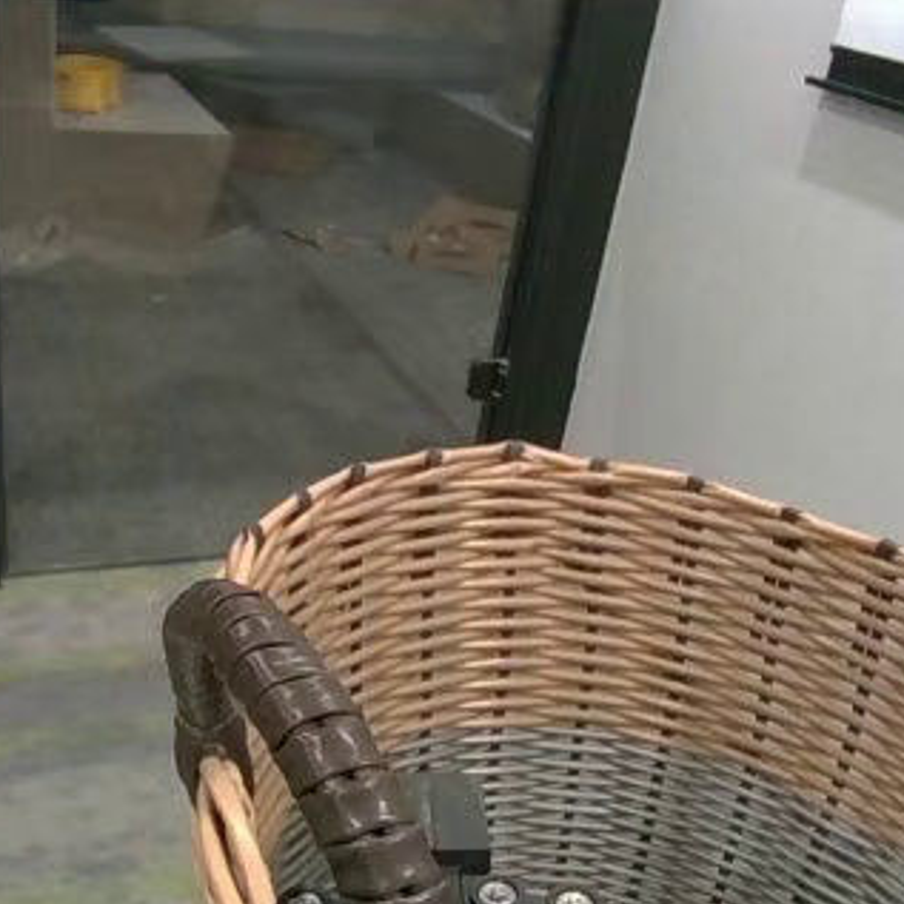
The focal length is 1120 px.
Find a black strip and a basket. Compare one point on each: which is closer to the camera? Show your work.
Black strip: at (591, 95), depth ≈ 184.4 cm
Basket: at (731, 717), depth ≈ 33.9 cm
Compare the depths: 33.9 < 184.4
Answer: basket
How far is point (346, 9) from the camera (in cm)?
169.3
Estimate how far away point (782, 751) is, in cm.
33.1
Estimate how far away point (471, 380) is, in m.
2.105
